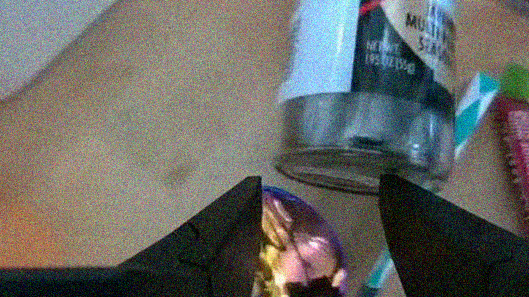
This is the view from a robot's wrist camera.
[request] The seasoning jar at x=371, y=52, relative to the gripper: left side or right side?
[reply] right
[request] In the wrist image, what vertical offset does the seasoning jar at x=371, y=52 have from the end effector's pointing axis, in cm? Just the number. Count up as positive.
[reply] 3.9
